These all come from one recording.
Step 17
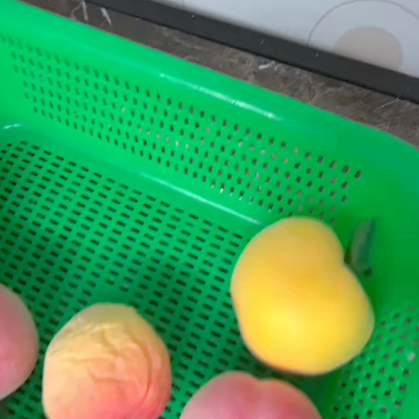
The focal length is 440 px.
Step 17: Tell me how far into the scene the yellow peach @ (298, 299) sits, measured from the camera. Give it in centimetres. 22.9 cm
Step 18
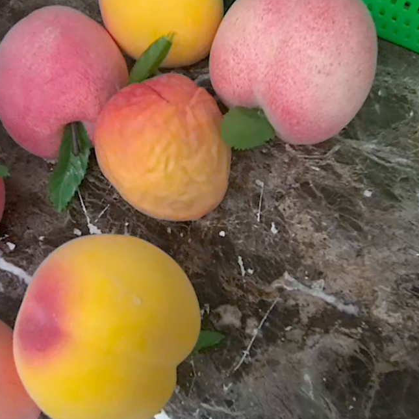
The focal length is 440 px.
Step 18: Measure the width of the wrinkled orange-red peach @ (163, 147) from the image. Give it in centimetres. 6.2 cm
